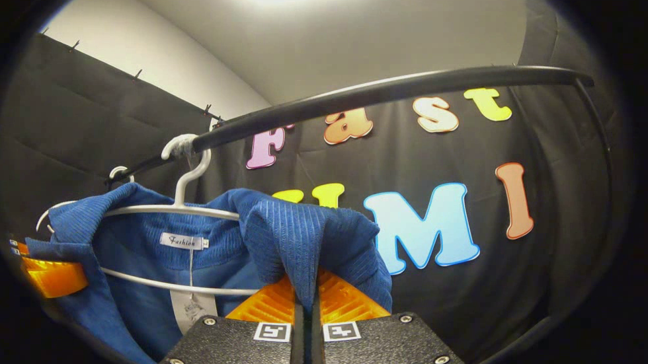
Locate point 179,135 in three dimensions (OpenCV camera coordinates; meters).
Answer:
(-0.813, -0.292, 0.965)

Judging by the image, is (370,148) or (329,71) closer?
(370,148)

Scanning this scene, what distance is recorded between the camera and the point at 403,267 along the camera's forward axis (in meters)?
0.544

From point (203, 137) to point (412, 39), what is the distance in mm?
2334

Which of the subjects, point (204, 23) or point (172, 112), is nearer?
point (172, 112)

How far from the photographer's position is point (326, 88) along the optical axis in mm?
2320

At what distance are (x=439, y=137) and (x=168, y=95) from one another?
145.9 cm

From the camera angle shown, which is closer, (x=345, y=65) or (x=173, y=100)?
(x=173, y=100)

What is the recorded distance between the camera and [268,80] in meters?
2.181

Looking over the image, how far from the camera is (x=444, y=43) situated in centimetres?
150.7

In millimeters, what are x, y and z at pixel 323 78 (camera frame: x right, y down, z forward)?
(16, -1350, 2168)

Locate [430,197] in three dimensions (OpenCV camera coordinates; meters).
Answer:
(0.334, 0.060, 0.605)

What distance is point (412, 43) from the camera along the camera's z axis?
1.602 meters

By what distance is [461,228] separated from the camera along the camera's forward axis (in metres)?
0.526

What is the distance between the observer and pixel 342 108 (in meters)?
0.135

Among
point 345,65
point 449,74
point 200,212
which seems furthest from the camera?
point 345,65

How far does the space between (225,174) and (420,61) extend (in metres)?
2.332

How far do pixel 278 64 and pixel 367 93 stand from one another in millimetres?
2319

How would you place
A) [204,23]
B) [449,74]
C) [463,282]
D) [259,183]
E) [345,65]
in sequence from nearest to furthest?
[449,74] < [463,282] < [259,183] < [204,23] < [345,65]

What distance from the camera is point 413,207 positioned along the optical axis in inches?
24.18

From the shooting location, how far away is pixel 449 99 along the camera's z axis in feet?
2.486

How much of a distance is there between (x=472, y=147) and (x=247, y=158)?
38.85 inches

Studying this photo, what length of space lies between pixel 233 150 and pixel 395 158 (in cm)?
80.5
